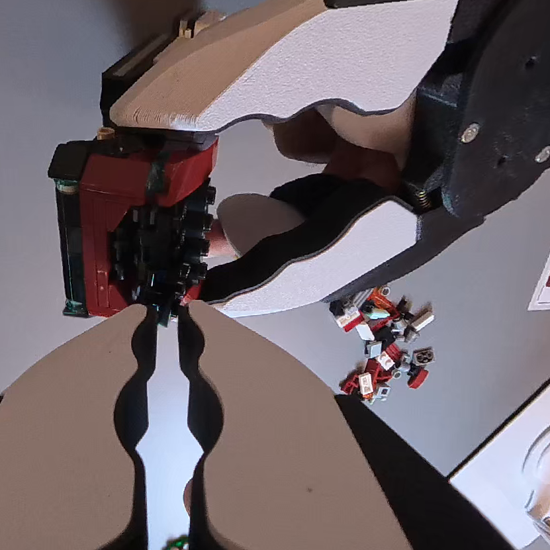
The depth of the surface at (442, 53) is one hundred seventy-eight millimetres.
The distance from the camera to the surface at (483, 507) is five hundred thirty-one millimetres.
In the depth comparison of the surface at (511, 258) and the surface at (201, 323), the closer one is the surface at (201, 323).
The distance between the lens and the surface at (152, 154) is one hundred thirty-three millimetres.
